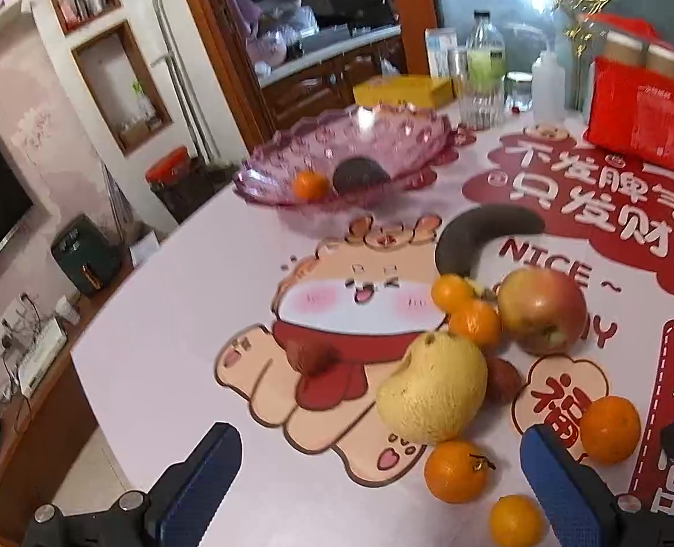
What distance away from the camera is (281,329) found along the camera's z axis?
0.320m

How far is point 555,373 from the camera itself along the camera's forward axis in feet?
0.712

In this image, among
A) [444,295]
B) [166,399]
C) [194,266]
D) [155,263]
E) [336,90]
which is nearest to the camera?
[444,295]

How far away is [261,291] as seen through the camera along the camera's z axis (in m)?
0.365

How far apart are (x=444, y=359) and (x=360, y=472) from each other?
0.328 feet

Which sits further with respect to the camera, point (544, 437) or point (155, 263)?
point (155, 263)

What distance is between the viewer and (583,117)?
1.634 ft

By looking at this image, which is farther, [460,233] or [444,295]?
[460,233]

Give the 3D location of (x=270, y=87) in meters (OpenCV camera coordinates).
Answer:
(-0.292, -0.785, 1.324)

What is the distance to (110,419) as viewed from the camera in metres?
0.306

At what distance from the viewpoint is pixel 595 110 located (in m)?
0.385

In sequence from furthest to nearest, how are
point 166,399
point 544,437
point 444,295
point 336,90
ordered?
point 336,90, point 166,399, point 444,295, point 544,437

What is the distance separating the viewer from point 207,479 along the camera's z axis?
0.263 feet

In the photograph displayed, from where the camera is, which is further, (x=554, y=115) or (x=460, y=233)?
(x=554, y=115)

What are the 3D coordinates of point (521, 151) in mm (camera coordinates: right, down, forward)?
(257, -186, 443)

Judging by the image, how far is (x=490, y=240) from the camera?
33.0 cm

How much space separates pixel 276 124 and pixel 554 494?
1.560 metres

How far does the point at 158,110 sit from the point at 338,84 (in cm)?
87.0

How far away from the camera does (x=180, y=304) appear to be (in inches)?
15.52

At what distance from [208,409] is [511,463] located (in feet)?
0.810

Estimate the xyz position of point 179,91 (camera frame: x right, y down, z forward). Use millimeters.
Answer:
(-676, -787, 1256)

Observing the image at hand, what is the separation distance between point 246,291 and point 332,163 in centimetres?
24.0

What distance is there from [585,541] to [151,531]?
10.0cm
